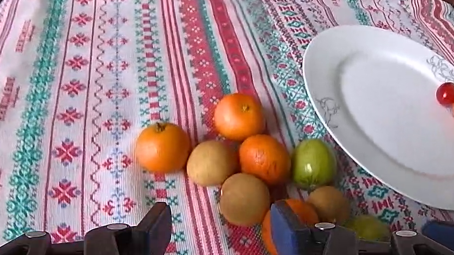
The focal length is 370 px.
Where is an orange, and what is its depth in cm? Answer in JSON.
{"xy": [162, 144], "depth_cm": 20.5}
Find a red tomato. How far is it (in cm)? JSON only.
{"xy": [447, 93], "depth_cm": 29.4}
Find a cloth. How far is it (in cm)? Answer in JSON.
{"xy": [85, 56], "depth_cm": 27.6}
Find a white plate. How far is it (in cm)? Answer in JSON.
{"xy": [372, 81], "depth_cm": 30.5}
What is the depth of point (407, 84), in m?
0.31
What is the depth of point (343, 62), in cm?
30.9
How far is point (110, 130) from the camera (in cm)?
23.0
